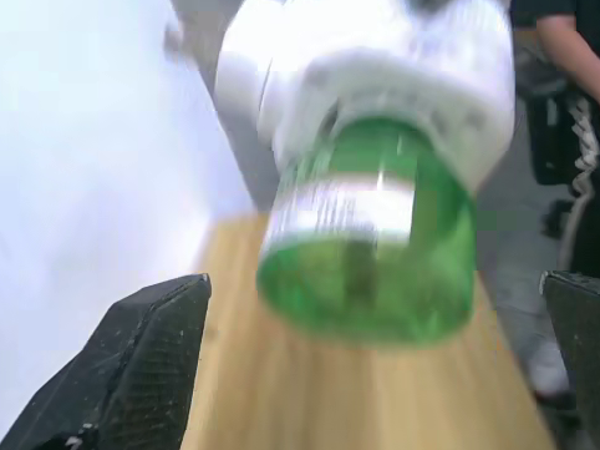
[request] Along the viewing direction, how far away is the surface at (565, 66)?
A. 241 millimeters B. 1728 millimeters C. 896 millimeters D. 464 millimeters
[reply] C
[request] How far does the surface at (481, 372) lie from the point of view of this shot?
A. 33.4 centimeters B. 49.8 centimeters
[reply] A
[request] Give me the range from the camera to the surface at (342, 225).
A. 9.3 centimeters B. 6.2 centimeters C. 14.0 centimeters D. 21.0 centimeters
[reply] A
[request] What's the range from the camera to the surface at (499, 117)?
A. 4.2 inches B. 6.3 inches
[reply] A
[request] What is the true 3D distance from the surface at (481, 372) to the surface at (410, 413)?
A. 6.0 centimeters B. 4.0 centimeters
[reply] A
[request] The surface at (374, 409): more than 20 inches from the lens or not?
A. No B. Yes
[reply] A
